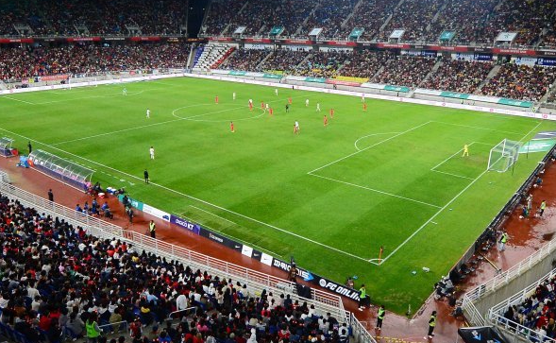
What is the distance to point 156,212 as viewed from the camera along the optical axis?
93.7ft

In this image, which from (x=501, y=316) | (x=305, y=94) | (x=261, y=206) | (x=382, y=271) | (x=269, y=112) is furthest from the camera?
(x=305, y=94)

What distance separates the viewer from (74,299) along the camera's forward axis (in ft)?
49.1

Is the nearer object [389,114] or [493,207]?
[493,207]

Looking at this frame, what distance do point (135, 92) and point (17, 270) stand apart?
2065 inches

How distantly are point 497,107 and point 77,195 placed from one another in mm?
43729

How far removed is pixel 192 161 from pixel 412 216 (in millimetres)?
16320

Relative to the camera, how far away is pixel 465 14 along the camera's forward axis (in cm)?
7282

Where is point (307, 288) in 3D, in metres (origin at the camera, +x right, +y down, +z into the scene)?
(1.16, 4.59, 21.01)

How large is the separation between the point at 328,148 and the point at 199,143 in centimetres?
1007

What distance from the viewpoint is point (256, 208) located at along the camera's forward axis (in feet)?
97.8

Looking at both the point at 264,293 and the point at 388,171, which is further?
the point at 388,171

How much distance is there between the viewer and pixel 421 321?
2001 centimetres

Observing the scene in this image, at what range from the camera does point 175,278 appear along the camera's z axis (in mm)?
18429

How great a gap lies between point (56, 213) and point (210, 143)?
16685 millimetres

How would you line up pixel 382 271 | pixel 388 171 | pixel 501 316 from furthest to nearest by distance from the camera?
pixel 388 171 > pixel 382 271 > pixel 501 316

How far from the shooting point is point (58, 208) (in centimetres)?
2842

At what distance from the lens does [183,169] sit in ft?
118

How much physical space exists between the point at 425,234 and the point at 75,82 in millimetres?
56657

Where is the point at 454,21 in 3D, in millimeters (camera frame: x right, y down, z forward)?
(23739, -20097, 72634)

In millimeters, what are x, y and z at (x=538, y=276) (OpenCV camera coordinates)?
(10918, 4400, 22347)

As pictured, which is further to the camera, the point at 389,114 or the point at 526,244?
the point at 389,114

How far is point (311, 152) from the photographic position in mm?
40041
